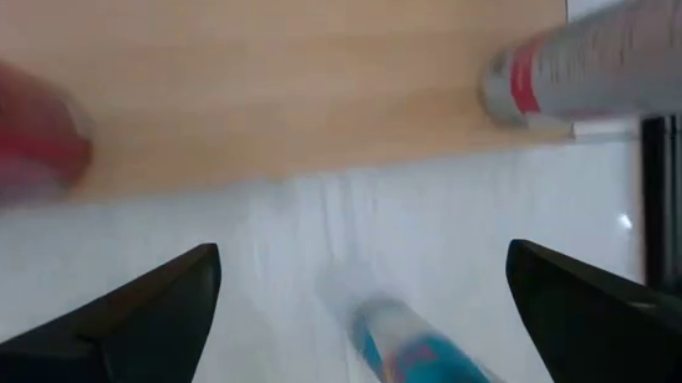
Query: the 3d offset from hand to the red can at pixel 9,144 in hand frame
Result: 11.9 centimetres left, 2.5 centimetres up, 3.9 centimetres forward.
